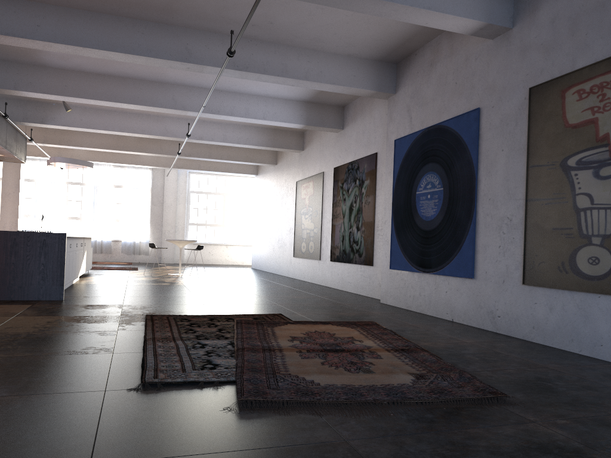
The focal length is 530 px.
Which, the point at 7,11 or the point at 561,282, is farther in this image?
the point at 7,11

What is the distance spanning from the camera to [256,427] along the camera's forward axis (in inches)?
103

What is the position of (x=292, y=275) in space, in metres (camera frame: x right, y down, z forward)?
(-0.98, 0.97, 14.74)

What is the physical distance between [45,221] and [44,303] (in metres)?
14.3

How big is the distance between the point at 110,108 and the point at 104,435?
37.7ft

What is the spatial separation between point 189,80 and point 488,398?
342 inches

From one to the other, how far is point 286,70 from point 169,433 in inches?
260

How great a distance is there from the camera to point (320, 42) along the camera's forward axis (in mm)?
7930

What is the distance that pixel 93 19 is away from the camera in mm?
7160

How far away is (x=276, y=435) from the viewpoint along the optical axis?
252 cm

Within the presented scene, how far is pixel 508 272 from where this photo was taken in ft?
19.4

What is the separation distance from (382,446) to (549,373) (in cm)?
220

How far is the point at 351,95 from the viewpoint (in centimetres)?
1064

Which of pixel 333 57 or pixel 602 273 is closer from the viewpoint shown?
pixel 602 273

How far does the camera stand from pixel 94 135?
49.6 ft

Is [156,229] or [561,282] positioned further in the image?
[156,229]

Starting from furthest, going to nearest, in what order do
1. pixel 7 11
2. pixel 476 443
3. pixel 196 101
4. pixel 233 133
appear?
1. pixel 233 133
2. pixel 196 101
3. pixel 7 11
4. pixel 476 443

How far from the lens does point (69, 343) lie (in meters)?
4.52

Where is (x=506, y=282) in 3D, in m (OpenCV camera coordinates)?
(2.00, 0.48, 5.93)

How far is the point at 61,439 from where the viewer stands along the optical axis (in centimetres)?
236

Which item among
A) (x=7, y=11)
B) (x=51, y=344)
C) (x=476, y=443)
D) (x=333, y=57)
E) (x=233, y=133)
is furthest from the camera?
(x=233, y=133)

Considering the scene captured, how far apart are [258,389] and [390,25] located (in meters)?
5.73

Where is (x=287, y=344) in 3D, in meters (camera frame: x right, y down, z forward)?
(-0.35, 0.92, 4.68)
